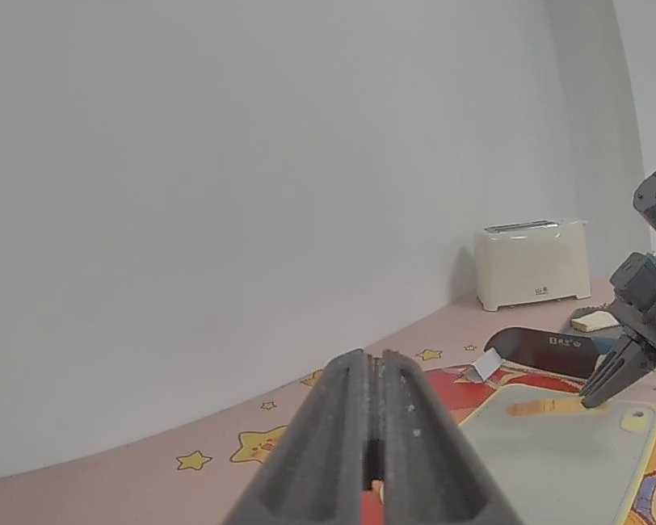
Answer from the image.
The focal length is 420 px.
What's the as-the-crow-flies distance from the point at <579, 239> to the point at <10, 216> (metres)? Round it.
About 0.92 metres.
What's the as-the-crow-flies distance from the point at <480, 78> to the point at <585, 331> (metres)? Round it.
About 0.73 metres.
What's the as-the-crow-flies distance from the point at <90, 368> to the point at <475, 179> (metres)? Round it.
About 0.90 metres.
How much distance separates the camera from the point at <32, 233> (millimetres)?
About 401 millimetres.
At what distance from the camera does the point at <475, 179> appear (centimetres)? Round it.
About 100 centimetres.
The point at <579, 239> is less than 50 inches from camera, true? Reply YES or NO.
YES.
